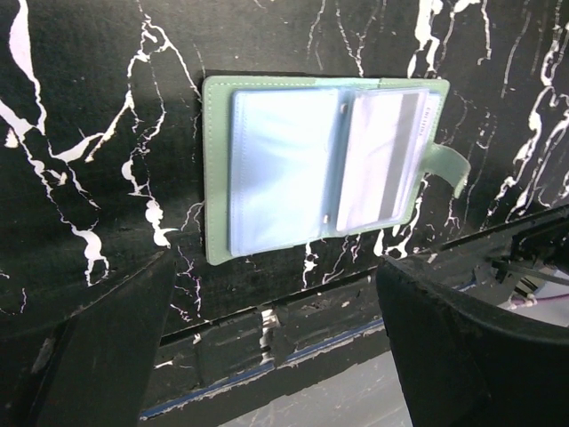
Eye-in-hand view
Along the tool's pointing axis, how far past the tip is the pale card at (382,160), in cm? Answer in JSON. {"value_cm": 8.6}
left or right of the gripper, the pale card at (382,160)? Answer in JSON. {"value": "right"}
